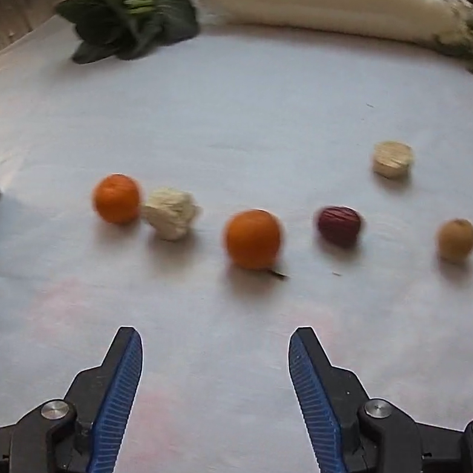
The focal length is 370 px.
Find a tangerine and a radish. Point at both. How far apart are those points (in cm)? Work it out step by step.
Tangerine: pixel (251, 236), depth ≈ 18.8 cm
Radish: pixel (375, 6), depth ≈ 29.2 cm
Offset across the image ≈ 27.6 cm
Depth offset = 29.2 − 18.8 = 10.4 cm
Total distance = √(offset across the image² + depth offset²) = √(27.6² + 10.4²) = 29.5 cm
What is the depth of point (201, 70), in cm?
33.1
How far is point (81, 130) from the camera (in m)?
0.310
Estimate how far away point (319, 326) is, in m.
0.181
